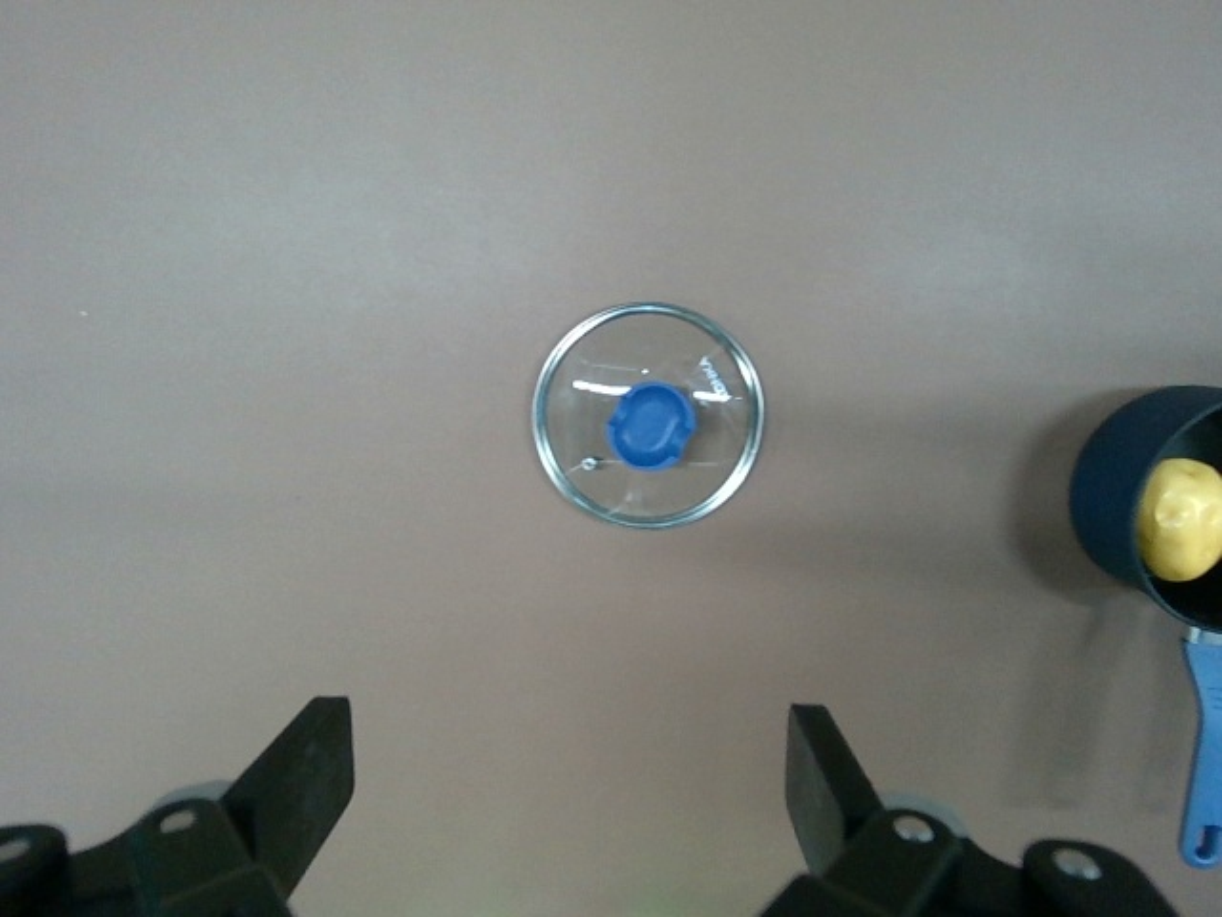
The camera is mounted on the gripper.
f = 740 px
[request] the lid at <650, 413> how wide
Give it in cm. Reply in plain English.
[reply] Approximately 17.4cm.
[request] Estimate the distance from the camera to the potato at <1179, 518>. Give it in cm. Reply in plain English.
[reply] I'd say 51.1cm.
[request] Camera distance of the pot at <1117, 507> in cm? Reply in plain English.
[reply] About 51.5cm from the camera.
